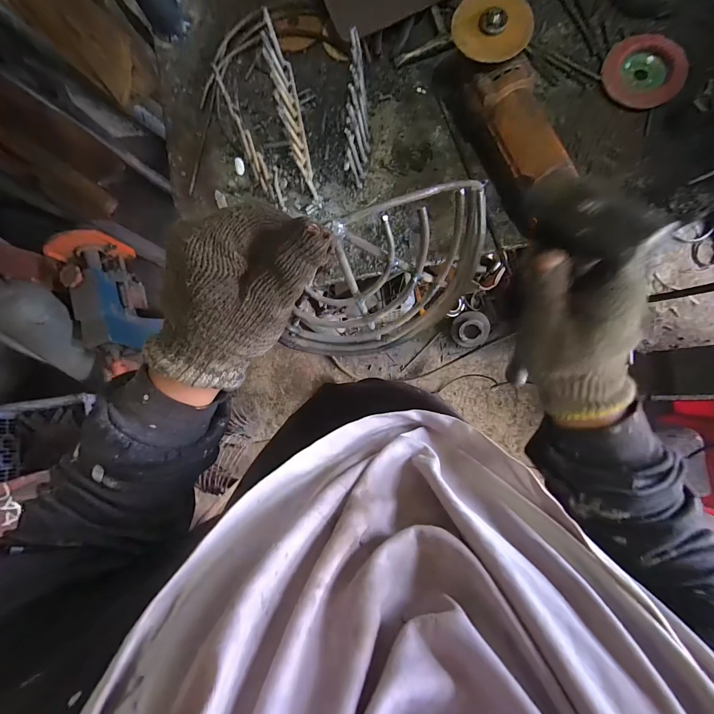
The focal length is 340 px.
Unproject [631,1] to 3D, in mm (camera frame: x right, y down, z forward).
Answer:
(341, -442, 420)

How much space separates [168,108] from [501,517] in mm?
657

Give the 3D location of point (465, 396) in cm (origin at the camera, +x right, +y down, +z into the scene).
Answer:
(41.2, 15.0, 127.6)

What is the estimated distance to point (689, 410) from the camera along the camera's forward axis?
116.1cm

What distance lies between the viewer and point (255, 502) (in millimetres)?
187

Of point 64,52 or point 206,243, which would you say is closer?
point 206,243

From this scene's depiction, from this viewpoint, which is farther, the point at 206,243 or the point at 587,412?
the point at 587,412

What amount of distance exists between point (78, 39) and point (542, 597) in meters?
1.284

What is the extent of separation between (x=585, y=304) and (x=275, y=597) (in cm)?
23.6

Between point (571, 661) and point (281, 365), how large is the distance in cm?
130.6

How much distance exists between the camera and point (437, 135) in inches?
17.83

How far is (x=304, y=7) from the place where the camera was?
48.1cm

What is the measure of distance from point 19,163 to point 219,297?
98.4 centimetres

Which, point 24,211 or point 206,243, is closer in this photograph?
point 206,243

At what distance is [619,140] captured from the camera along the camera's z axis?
417mm

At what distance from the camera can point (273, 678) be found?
0.379ft

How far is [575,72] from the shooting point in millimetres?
432

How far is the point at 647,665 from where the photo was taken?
0.435 feet

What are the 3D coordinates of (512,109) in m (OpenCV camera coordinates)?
(0.172, -0.275, 0.373)

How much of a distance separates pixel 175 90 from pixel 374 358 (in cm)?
97.5

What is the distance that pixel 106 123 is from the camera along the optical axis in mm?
1131

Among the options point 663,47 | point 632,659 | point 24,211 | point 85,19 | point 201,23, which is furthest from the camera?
point 24,211

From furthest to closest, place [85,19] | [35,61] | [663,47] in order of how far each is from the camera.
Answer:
1. [35,61]
2. [85,19]
3. [663,47]
